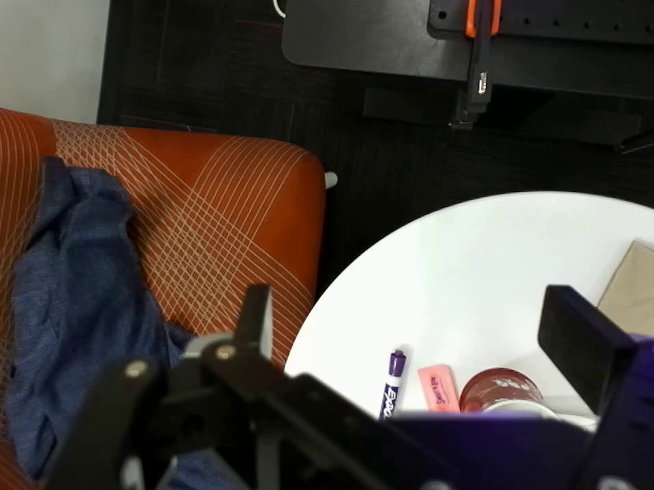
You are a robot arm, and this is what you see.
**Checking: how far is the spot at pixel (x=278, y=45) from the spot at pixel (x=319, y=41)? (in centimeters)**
77.5 centimeters

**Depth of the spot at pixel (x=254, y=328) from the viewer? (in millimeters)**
128 millimeters

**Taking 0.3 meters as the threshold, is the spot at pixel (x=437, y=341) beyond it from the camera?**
yes

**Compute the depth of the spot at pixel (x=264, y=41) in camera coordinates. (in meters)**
1.284 meters

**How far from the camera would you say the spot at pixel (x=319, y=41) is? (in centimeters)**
56.7 centimeters

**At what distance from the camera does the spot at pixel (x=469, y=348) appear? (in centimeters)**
57.1 centimeters

